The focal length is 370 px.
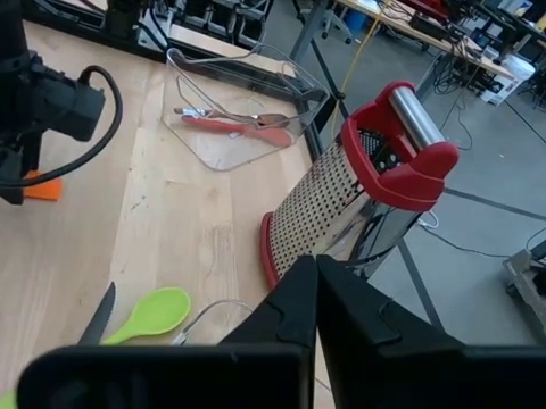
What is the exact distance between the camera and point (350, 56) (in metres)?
4.072

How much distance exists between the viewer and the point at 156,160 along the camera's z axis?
51.8 centimetres

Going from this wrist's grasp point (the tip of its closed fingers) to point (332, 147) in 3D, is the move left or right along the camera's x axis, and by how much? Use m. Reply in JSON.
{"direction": "right", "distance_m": 0.051}

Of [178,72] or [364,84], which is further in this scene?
[364,84]

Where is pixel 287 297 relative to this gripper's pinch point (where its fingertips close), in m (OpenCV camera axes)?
(-0.009, 0.000, -0.033)

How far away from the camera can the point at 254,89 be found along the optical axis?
0.766 metres

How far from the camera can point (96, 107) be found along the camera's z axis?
1.145 feet

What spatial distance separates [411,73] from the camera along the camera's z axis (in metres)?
4.434

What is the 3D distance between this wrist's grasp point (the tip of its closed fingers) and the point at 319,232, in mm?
276

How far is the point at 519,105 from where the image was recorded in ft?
18.589

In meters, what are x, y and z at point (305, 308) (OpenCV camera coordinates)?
(0.006, 0.020, 0.071)

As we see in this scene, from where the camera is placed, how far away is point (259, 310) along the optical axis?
0.071m

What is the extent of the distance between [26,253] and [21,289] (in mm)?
39

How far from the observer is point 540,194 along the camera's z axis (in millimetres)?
3564

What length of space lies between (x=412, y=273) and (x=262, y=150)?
164.0cm

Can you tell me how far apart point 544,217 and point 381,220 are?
367.7cm

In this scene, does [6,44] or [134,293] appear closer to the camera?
[6,44]

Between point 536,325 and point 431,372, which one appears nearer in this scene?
point 431,372

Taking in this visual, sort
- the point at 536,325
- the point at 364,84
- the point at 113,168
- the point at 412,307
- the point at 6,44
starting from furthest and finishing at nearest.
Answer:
the point at 364,84
the point at 536,325
the point at 412,307
the point at 113,168
the point at 6,44

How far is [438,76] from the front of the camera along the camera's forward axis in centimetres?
304.4

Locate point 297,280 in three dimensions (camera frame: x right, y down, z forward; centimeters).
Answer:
(0.6, 1.8, 8.6)

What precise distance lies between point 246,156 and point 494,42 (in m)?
3.703

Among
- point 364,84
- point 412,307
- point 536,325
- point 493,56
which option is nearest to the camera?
point 412,307

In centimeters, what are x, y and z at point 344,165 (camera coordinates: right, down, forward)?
(6.9, -3.8, 36.0)

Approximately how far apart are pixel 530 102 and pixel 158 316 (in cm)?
719.7

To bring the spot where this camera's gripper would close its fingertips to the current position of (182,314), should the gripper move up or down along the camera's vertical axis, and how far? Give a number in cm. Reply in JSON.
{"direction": "down", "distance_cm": 9.1}

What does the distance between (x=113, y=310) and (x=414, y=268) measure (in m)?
1.938
